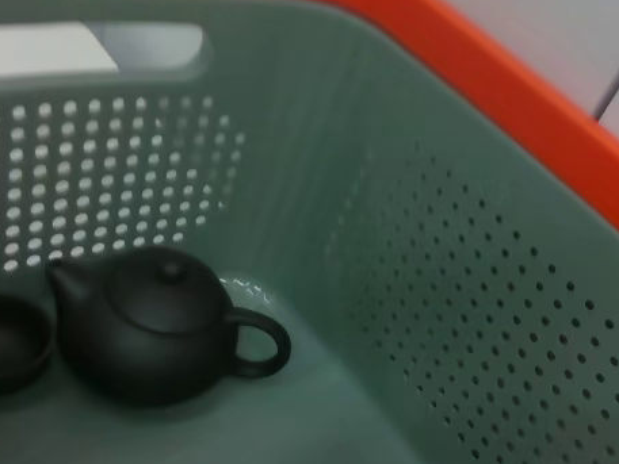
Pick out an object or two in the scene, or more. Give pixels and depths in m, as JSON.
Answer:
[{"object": "dark teapot", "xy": [155, 326], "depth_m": 0.349}]

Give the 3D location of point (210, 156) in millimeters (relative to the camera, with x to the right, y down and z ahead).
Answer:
(-46, -35, 384)

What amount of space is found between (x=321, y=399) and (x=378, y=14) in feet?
0.61

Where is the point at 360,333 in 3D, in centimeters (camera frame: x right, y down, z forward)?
(2.6, 5.2, 41.6)

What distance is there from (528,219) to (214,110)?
14.5 centimetres

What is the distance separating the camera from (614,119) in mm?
315

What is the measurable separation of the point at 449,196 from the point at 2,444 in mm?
211

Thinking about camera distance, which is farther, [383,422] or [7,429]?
[383,422]

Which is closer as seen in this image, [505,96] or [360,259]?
[505,96]

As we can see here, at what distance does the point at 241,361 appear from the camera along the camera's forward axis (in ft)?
1.29

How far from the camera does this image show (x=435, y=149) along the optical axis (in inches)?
13.77

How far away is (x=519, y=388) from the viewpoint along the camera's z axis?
13.69 inches

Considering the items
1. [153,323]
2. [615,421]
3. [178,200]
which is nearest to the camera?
[615,421]

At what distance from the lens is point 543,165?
0.31 metres

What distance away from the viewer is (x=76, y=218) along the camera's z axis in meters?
0.37

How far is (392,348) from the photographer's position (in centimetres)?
40.2

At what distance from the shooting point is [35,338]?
1.198 ft

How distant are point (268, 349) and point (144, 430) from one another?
0.08 meters
